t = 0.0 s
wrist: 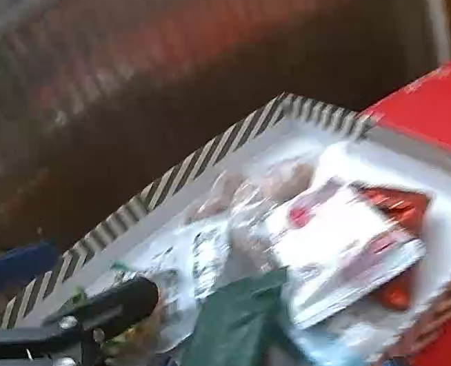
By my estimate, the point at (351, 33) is 22.8 inches from the camera.
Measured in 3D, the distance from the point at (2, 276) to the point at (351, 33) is 21.7 inches.
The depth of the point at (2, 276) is 8.0 inches.
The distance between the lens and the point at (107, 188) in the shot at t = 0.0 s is 19.5 inches.
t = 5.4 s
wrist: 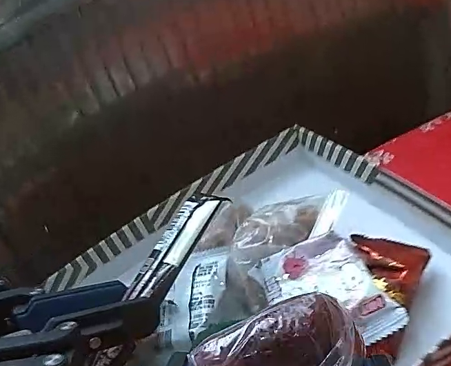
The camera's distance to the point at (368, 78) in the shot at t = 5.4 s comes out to 22.9 inches.
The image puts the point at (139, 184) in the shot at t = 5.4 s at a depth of 20.0 inches.
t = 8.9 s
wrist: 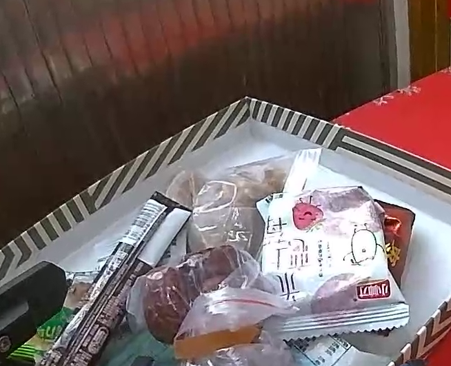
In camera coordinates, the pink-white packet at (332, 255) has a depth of 6.6 inches.
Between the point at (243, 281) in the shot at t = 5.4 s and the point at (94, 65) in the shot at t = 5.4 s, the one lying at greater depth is the point at (94, 65) in the shot at t = 5.4 s.
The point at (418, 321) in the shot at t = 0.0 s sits 6.2 inches from the camera.
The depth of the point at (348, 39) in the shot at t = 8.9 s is 24.2 inches.
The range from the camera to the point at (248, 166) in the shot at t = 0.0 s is 13.9 inches.
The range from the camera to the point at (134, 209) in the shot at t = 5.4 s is 20.4 inches.
